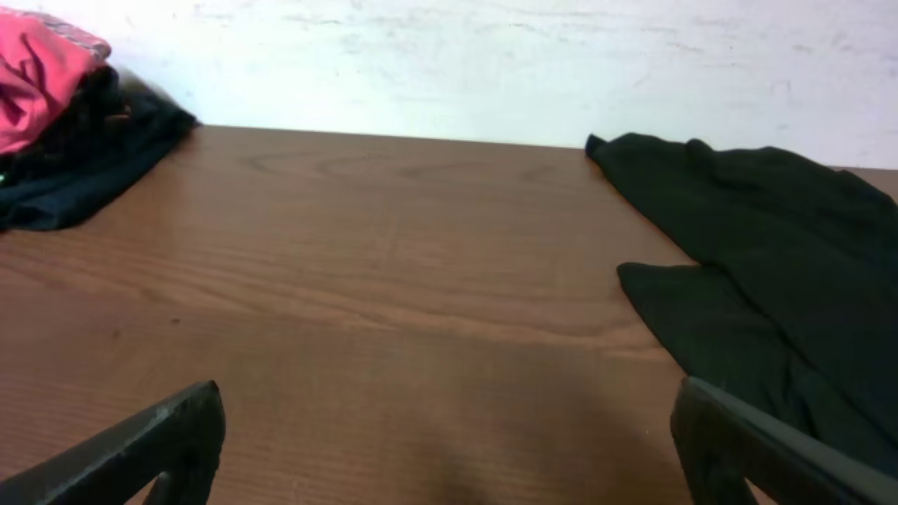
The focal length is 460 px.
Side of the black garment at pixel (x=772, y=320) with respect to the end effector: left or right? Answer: Hmm, right.
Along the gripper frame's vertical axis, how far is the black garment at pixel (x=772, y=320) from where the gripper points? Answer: Move 109 mm down.
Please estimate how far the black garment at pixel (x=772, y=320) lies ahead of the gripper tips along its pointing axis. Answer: Roughly 204 mm.
